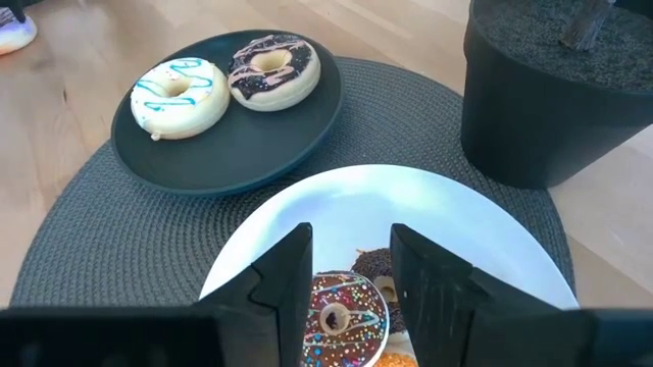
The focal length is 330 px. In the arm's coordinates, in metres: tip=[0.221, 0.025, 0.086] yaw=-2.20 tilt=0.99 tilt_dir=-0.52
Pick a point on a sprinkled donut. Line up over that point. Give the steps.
Sprinkled donut: at (342, 318)
Spot straight below the gripper: (368, 292)
Error right in the image ≈ -0.014 m
Error up in the image ≈ -0.010 m
Image right, in the arm's axes = (cos(yaw), sin(yaw)) = (cos(-2.20), sin(-2.20)) = (-0.589, -0.808)
Image up, in the arm's axes = (-sin(yaw), cos(yaw)) = (0.808, -0.589)
Move = error right × image right + error up × image up = -0.014 × (-0.589, -0.808) + (-0.010) × (0.808, -0.589) = (0.000, 0.017) m
Goal = tip + move = (0.221, 0.025) + (0.000, 0.017) = (0.221, 0.042) m
Distance to move = √(0.000² + 0.017²) = 0.017 m
Already lined up (within 0.02 m)? 0.017 < 0.02, so yes
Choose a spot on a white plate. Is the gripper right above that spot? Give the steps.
White plate: at (429, 208)
Spot straight below the gripper: (368, 292)
Error right in the image ≈ 0.042 m
Error up in the image ≈ 0.066 m
Image right, in the arm's axes = (cos(yaw), sin(yaw)) = (cos(-2.20), sin(-2.20)) = (-0.589, -0.808)
Image up, in the arm's axes = (-sin(yaw), cos(yaw)) = (0.808, -0.589)
Move = error right × image right + error up × image up = 0.042 × (-0.589, -0.808) + 0.066 × (0.808, -0.589) = (0.029, -0.073) m
Goal = tip + move = (0.221, 0.025) + (0.029, -0.073) = (0.250, -0.048) m
Distance to move = √(0.029² + (-0.073)²) = 0.079 m
Lined up (within 0.02 m)? 0.079 ≥ 0.02, so no
